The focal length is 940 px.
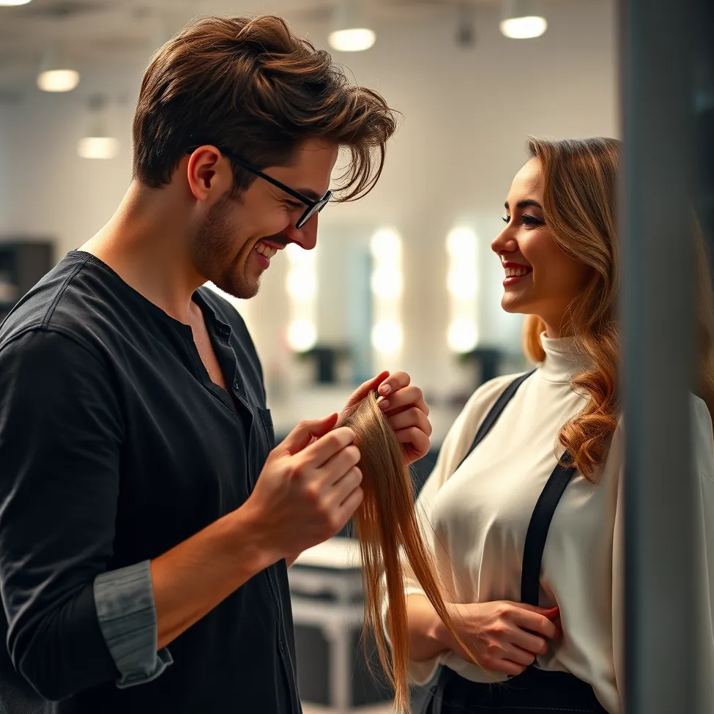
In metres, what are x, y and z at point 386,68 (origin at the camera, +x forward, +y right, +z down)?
(6.25, 0.19, -1.92)

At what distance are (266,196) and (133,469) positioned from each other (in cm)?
41

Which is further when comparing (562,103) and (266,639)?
(562,103)

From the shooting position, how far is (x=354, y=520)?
1469 mm

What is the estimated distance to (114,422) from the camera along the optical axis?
3.61 feet

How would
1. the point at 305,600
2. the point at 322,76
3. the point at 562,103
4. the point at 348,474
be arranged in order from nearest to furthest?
1. the point at 348,474
2. the point at 322,76
3. the point at 305,600
4. the point at 562,103

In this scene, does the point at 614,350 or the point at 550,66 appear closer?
the point at 614,350

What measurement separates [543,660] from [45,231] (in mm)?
7113

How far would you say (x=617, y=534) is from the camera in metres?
1.34

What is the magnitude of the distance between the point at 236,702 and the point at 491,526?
0.47 metres

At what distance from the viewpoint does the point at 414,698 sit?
8.64 ft

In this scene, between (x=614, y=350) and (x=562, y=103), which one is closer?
(x=614, y=350)

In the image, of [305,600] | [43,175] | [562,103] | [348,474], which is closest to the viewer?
[348,474]

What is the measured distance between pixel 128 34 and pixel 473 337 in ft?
10.9

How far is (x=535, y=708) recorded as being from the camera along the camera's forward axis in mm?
1438

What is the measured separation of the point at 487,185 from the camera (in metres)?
5.82

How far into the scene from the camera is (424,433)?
4.75 ft

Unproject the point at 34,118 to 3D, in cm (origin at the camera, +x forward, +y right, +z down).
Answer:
(789, -271, -200)

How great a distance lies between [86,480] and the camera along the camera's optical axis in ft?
3.41

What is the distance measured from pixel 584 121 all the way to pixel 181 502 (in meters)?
4.71

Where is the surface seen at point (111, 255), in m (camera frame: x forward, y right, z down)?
(1.27, -0.33, -0.14)

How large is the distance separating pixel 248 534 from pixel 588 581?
590 mm

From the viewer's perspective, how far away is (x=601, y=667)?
1376mm
